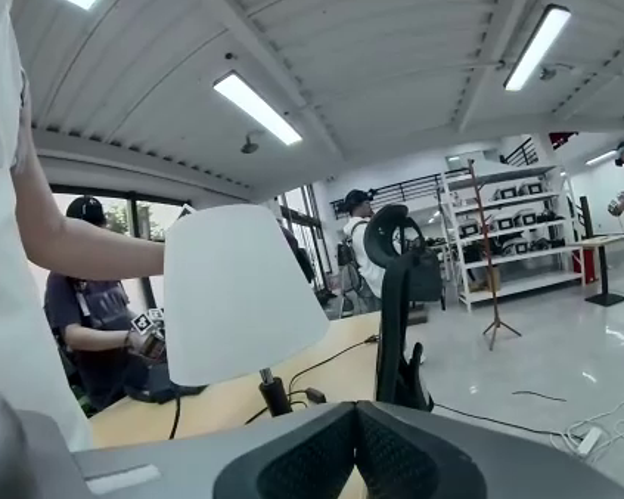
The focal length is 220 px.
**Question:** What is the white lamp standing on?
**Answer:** A light wooden table

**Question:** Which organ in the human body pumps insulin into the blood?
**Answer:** The pancreas

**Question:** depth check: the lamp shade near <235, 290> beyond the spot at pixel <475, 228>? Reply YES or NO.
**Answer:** NO.

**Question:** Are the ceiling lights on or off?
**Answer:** On

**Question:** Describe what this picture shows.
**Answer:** A wide-angle view of a bright indoor workspace with a white lamp on a wooden table, people around it, and a white shelving unit in the background.

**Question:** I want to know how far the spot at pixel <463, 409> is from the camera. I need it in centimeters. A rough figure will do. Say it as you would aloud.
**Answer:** Ninety-two centimetres.

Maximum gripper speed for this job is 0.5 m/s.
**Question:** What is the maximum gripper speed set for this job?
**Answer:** The maximum gripper speed is 0.5 m/s.

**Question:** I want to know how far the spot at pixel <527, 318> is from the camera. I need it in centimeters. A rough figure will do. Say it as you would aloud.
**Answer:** One hundred sixty-three centimetres.

